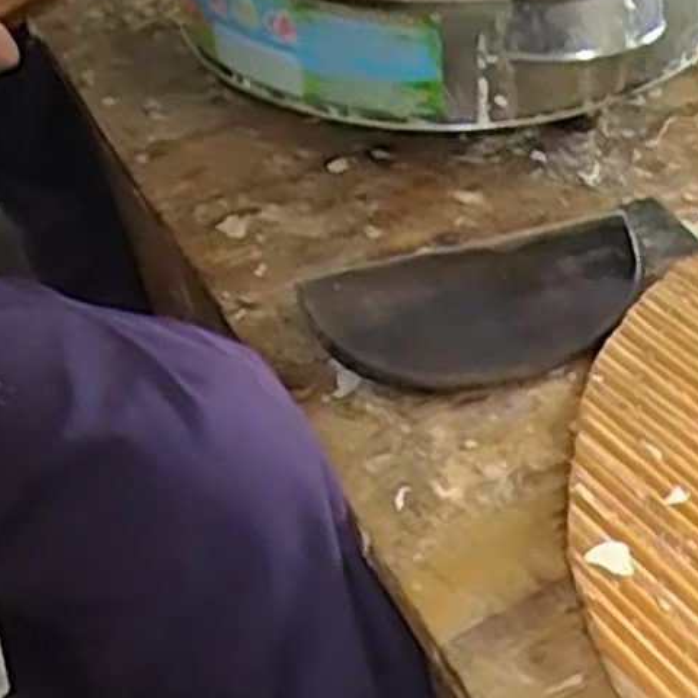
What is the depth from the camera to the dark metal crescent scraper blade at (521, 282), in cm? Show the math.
Edge pixels: (316, 336), (697, 246)
True span across the line of sight ≈ 19.5 cm
Span in the image = √((697 − 316)² + (336 − 246)²) = 391 px
Focal length ≈ 1140 px
Depth = focal length × true span / span in the image = 1140 × 19.5 / 391 = 56.9 cm
